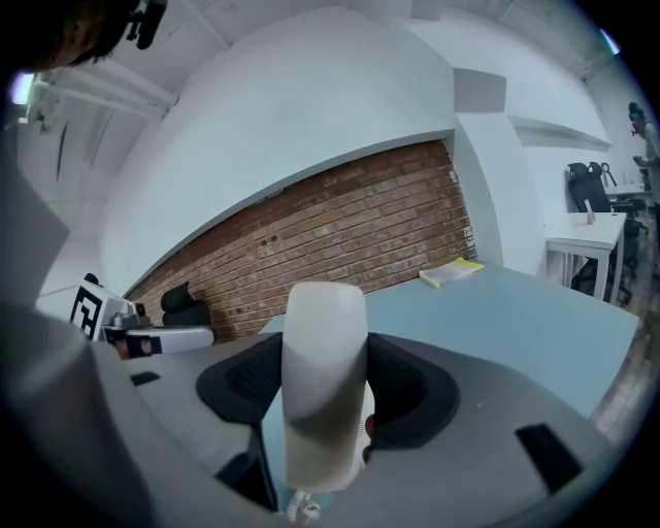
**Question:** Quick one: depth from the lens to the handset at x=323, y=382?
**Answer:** 74 mm.

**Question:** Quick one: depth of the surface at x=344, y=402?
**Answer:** 72 mm.

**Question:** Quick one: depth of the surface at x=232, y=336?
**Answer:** 1018 mm.

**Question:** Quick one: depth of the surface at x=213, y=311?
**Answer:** 1014 mm.

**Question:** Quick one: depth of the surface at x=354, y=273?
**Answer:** 807 mm.

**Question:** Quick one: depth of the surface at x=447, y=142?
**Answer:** 592 mm.

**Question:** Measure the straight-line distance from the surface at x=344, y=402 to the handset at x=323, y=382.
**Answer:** 20 mm.

